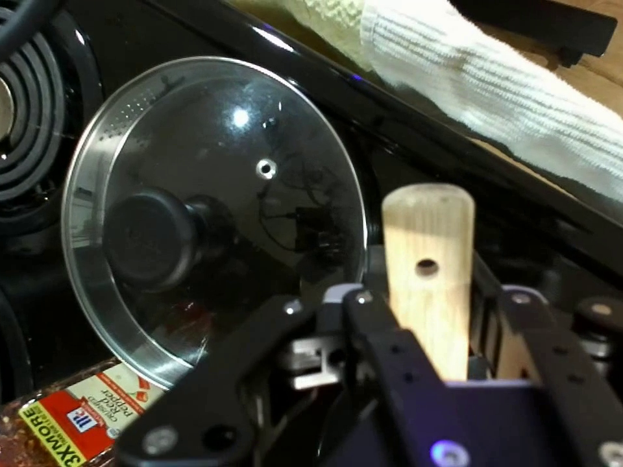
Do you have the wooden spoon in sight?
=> yes
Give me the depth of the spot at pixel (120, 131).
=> approx. 310 mm
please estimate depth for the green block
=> green block not visible
